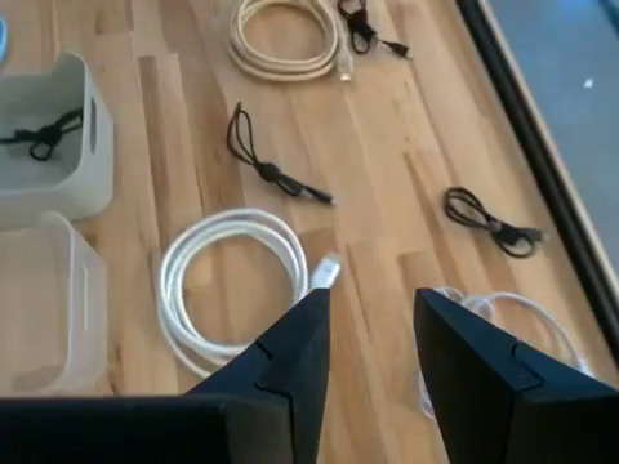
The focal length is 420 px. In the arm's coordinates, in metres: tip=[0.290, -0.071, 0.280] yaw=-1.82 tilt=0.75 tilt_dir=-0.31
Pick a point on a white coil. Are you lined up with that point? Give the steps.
White coil: pixel (234, 290)
Going straight down, the gripper lands at: (329, 374)
Gap right in the picture ≈ -0.092 m
Gap up in the picture ≈ 0.075 m
Picture right, in the arm's axes = (cos(yaw), sin(yaw)) = (cos(-1.82), sin(-1.82)) = (-0.247, -0.969)
Picture up, in the arm's axes = (-sin(yaw), cos(yaw)) = (0.969, -0.247)
Move = gap right × picture right + gap up × picture up = -0.092 × (-0.247, -0.969) + 0.075 × (0.969, -0.247) = (0.095, 0.071) m
Target = tip + move = (0.290, -0.071) + (0.095, 0.071) = (0.385, 0.000) m
Distance to move = √(0.095² + 0.071²) = 0.119 m
Lined up (within 0.02 m)? 0.119 ≥ 0.02, so no
